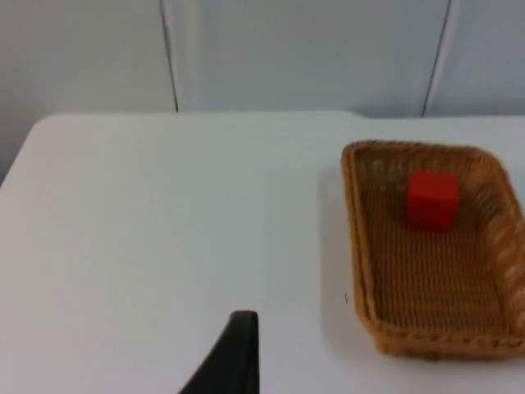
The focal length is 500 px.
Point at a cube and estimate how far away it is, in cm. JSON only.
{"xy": [432, 199], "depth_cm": 55.9}
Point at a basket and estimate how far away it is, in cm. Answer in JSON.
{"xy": [426, 280], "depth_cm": 53.7}
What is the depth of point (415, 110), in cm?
83.9
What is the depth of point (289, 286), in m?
0.546
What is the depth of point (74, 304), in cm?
52.8
